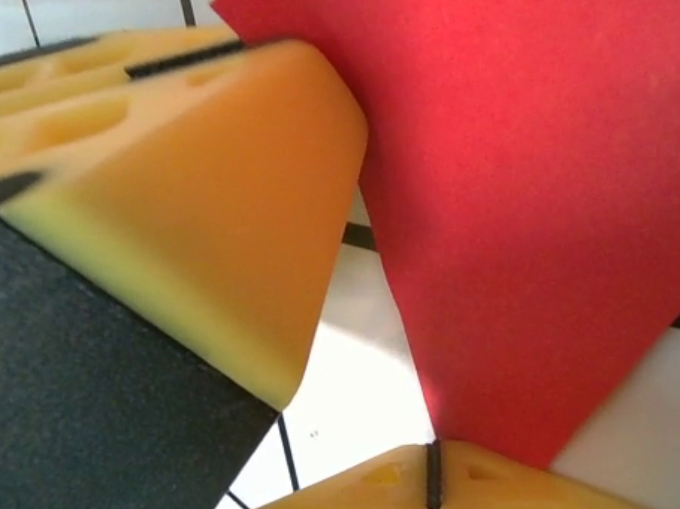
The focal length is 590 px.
Compute the left/right, up/down and forward/back components of the move to the red paper at (x=594, y=78), in the hand frame. Report lengths in centimetres. Roughly is fine. right: 1 / up: 6 / back: 1
